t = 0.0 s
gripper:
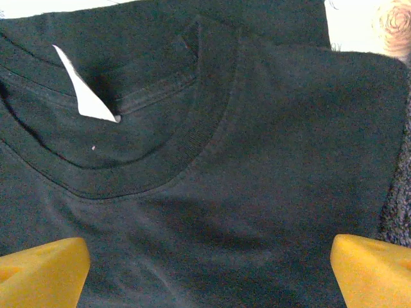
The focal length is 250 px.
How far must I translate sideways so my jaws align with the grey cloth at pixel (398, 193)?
Right by 104 millimeters
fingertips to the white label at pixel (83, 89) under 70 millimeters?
Nope
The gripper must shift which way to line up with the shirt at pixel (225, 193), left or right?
Right
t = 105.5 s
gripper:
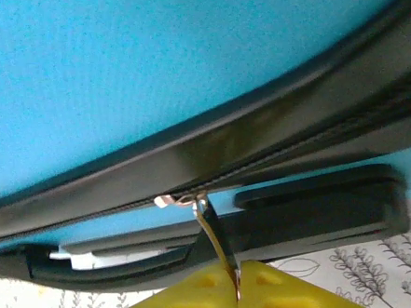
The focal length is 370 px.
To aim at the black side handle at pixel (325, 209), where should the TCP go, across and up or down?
Right by 21 millimeters; up by 21 millimeters
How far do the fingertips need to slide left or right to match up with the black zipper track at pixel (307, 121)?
Right by 11 millimeters
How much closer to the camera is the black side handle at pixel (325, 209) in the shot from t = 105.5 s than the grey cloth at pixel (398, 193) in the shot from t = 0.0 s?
49 millimeters
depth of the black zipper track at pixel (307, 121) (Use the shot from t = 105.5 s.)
Approx. 60 millimeters
